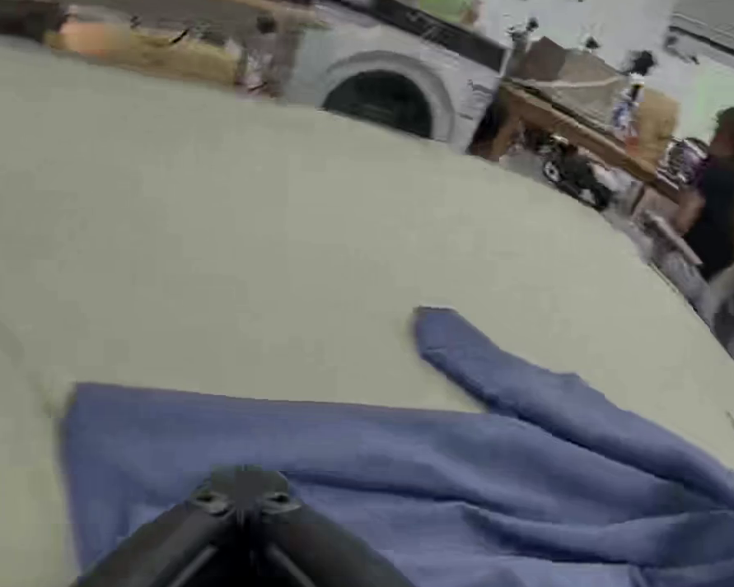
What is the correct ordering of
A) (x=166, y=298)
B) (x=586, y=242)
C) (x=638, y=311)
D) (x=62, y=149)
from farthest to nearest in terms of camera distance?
(x=586, y=242), (x=638, y=311), (x=62, y=149), (x=166, y=298)

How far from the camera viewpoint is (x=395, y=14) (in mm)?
1065

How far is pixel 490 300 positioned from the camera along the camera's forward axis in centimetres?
50.7

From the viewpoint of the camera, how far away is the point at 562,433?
360mm

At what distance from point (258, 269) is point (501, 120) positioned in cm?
119.8

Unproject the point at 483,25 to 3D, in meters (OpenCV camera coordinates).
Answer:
(0.371, -0.732, 1.180)

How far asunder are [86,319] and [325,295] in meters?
0.188

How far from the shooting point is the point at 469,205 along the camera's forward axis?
730 mm

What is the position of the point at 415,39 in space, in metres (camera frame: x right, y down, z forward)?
(0.157, -0.649, 1.112)

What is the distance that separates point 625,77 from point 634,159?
0.918ft

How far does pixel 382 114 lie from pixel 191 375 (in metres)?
1.155

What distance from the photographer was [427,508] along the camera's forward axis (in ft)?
0.819

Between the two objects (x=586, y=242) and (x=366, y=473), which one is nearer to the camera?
(x=366, y=473)

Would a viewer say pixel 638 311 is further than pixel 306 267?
Yes

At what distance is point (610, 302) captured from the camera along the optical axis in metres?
0.701

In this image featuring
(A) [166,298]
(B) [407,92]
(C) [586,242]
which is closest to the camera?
(A) [166,298]

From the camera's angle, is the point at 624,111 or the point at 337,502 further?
the point at 624,111

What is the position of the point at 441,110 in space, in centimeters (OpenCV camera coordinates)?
(23.3, -51.0, 127.8)

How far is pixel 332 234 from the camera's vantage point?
0.461m

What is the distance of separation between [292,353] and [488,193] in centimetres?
64.8

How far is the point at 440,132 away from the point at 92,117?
3.503 feet

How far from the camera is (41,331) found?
0.719ft

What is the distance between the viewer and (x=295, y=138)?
25.31 inches
